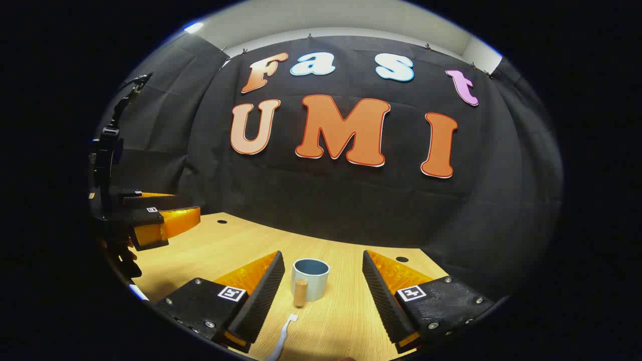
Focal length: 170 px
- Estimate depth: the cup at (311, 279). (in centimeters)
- 24.7 centimeters
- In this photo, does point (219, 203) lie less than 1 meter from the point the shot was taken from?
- Yes
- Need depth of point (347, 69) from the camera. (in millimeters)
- 519 millimeters
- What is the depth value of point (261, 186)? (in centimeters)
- 73.5 centimeters
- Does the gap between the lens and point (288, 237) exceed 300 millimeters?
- Yes
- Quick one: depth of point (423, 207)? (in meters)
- 0.567 meters
